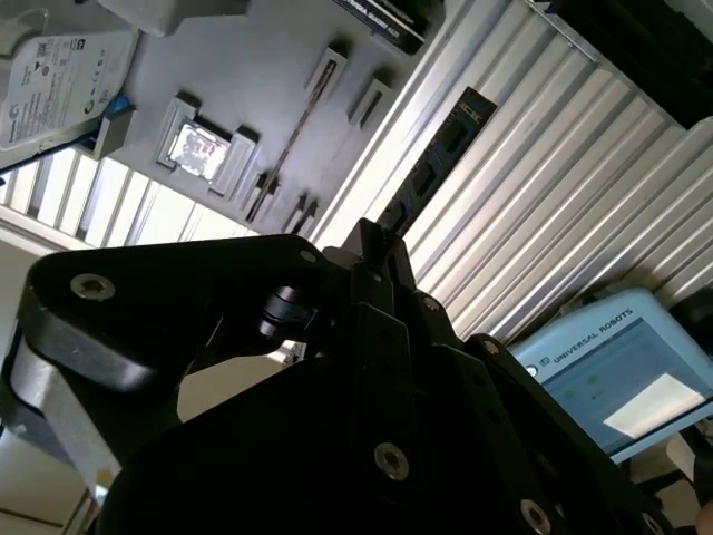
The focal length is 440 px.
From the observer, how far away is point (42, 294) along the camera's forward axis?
6.7 centimetres

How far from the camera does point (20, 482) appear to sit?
162.0cm

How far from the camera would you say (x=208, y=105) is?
0.32 m

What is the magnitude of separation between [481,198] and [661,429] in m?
0.34

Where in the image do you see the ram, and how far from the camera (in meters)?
(435, 167), 0.141 meters

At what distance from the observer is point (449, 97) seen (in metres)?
0.32

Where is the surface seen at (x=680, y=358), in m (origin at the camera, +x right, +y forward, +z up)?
(0.308, 0.413, -0.087)

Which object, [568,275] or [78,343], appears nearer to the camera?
[78,343]

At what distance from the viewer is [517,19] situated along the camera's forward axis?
11.69 inches

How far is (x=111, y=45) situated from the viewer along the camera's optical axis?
0.27 meters

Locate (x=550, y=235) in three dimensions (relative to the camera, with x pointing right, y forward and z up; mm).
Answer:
(170, 382, 27)

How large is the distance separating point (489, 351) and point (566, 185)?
29.4 cm

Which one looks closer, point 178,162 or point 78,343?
point 78,343

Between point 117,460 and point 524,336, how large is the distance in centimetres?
43.2

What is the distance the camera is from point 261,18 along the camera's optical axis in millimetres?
291

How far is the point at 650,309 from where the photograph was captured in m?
0.38

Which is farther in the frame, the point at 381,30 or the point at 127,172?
the point at 127,172
